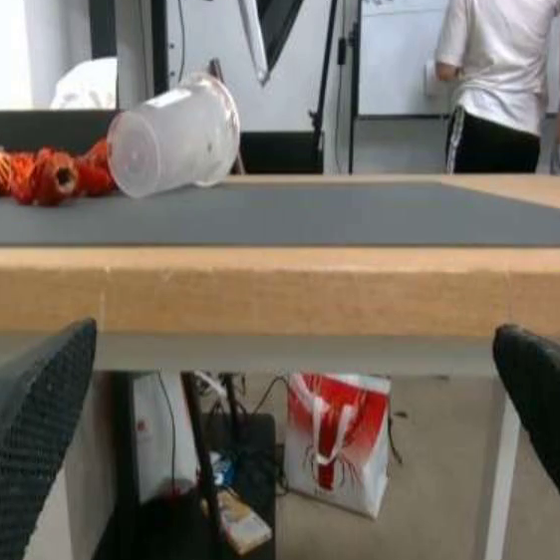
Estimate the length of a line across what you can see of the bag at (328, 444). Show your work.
Physical size: about 29.0 cm
Edge pixels: (285, 442), (387, 447)
Size in pixels = sqrt((387 - 285)^2 + (447 - 442)^2) = 102 px
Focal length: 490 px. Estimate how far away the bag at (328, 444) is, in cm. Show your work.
Distance from the camera = focal length * physical size / size in pixels = 490 * 29.0 / 102 = 139.3 cm
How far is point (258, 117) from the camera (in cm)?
269.5
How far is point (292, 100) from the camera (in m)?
2.666
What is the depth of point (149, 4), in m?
1.317
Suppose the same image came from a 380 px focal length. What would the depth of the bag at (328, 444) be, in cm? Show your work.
Distance from the camera = focal length * physical size / size in pixels = 380 * 29.0 / 102 = 108.0 cm
